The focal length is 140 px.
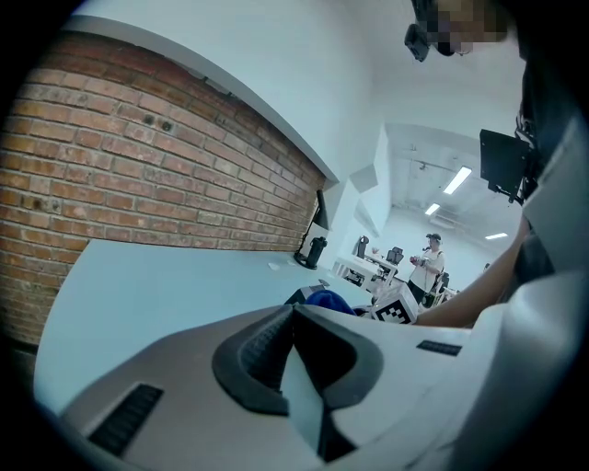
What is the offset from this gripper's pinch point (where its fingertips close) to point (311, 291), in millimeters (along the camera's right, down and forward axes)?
(44, 122, 293)

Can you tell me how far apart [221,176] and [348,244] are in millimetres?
2273

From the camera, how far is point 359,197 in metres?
1.345

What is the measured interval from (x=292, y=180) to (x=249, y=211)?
34.4 centimetres

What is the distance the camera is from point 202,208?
52.6 cm

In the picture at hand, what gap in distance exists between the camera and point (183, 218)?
0.481 metres

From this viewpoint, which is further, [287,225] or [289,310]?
[287,225]

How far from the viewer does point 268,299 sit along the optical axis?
0.438 meters

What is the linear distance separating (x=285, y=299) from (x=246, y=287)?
14.7 cm

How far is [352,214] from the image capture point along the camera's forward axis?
1342mm

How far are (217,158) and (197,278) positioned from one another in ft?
1.555

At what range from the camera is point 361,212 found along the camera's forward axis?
2143 millimetres

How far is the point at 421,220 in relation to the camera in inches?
160.51

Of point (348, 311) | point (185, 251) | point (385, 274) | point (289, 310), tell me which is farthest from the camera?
point (385, 274)

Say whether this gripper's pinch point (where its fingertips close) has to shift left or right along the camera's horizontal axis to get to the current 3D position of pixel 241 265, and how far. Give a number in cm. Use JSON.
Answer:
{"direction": "left", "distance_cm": 24.4}

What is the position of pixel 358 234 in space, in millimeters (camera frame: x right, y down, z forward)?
(1306, 8, 2696)

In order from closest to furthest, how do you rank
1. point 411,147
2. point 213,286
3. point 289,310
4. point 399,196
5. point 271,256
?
point 289,310 < point 213,286 < point 271,256 < point 411,147 < point 399,196

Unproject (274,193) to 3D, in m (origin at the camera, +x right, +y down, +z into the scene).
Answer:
(-0.116, -0.236, 0.794)

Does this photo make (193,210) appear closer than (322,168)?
Yes

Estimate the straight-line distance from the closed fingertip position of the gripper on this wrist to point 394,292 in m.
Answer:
0.236

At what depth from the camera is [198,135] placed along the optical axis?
407mm

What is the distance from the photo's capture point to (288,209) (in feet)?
3.036

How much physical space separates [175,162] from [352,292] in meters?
1.050

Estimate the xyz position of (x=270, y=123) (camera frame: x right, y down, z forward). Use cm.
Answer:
(-12.5, -56.6, 60.0)

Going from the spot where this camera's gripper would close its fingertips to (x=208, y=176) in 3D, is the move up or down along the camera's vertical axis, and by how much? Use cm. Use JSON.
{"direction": "up", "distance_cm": 29.3}

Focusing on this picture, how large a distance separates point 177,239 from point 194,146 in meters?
0.382
